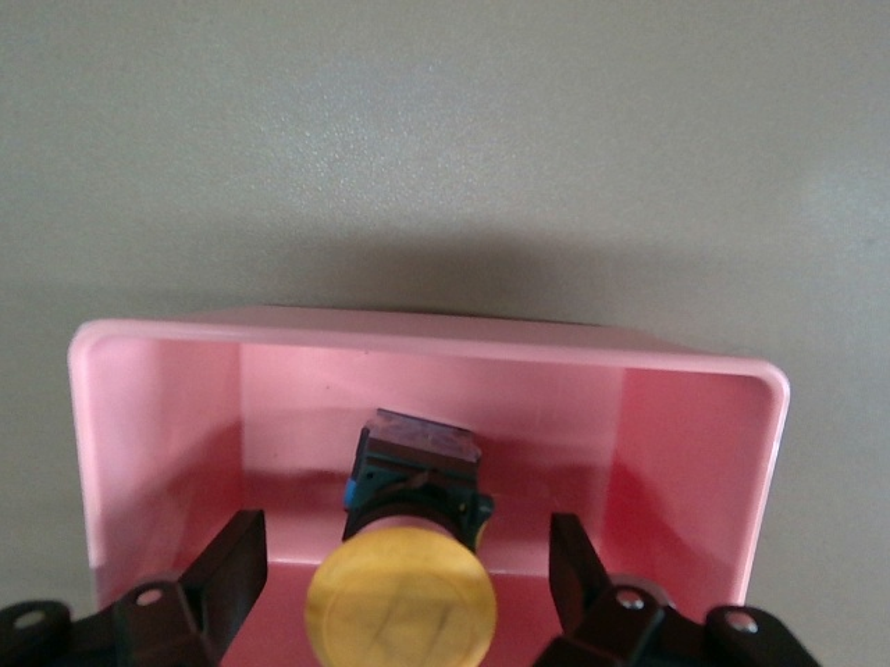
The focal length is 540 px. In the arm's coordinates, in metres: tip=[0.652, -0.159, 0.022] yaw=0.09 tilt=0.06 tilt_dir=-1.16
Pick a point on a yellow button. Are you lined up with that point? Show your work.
Yellow button: at (403, 596)
Where the gripper would land: (415, 494)
Offset right in the picture ≈ 0.001 m
Offset up in the picture ≈ 0.019 m, after correcting for the viewing angle (in raw pixels, the point is below the landing spot)
Picture right, in the arm's axes = (cos(yaw), sin(yaw)) = (cos(0.09), sin(0.09)) = (0.996, 0.090)
Picture up, in the arm's axes = (-sin(yaw), cos(yaw)) = (-0.090, 0.996)
Move = offset right × picture right + offset up × picture up = 0.001 × (0.996, 0.090) + 0.019 × (-0.090, 0.996) = (-0.001, 0.019) m
Target = tip + move = (0.652, -0.159) + (-0.001, 0.019) = (0.651, -0.140) m
Length of the move = √((-0.001)² + 0.019²) = 0.019 m
Lined up (within 0.02 m)? 0.019 < 0.02, so yes
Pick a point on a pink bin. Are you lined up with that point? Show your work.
Pink bin: at (217, 413)
Where the gripper would land: (415, 494)
Offset right in the picture ≈ -0.058 m
Offset up in the picture ≈ 0.037 m
Picture right, in the arm's axes = (cos(yaw), sin(yaw)) = (cos(0.09), sin(0.09)) = (0.996, 0.090)
Picture up, in the arm's axes = (-sin(yaw), cos(yaw)) = (-0.090, 0.996)
Move = offset right × picture right + offset up × picture up = -0.058 × (0.996, 0.090) + 0.037 × (-0.090, 0.996) = (-0.061, 0.032) m
Target = tip + move = (0.652, -0.159) + (-0.061, 0.032) = (0.591, -0.127) m
Length of the move = √((-0.061)² + 0.032²) = 0.069 m
Lined up (within 0.02 m)? 0.069 ≥ 0.02, so no
